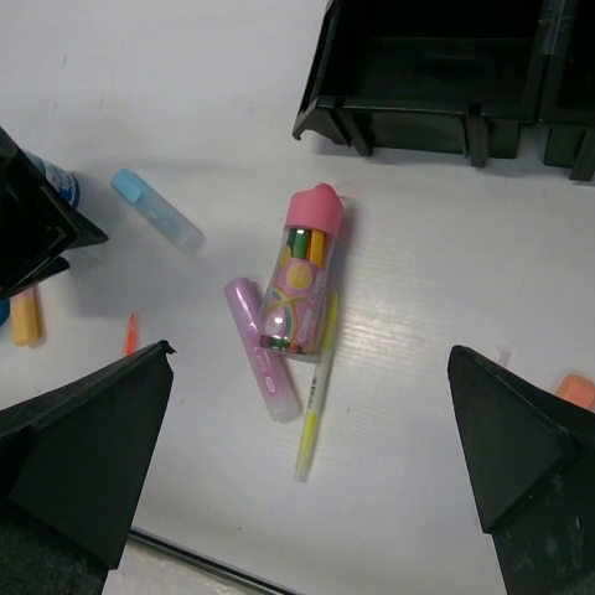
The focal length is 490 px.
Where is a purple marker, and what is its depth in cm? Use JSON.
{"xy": [243, 296], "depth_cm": 39.0}
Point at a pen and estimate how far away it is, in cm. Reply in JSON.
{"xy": [329, 346], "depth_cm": 37.1}
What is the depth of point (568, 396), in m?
0.31
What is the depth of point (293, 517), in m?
0.36
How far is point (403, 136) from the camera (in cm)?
35.9
